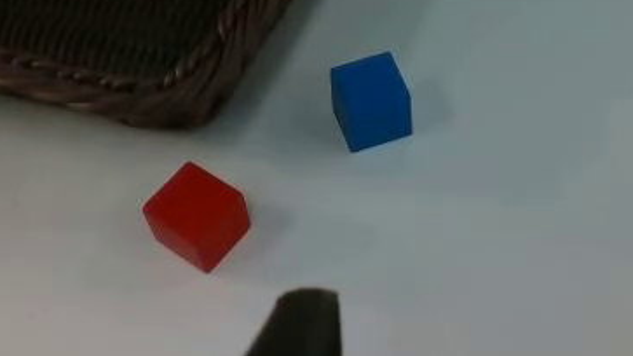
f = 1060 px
Width-wise, the small blue cube at [374, 102] comes in at 37 millimetres.
Seen from the camera, the small red cube at [199, 215] lies at a depth of 431 millimetres.
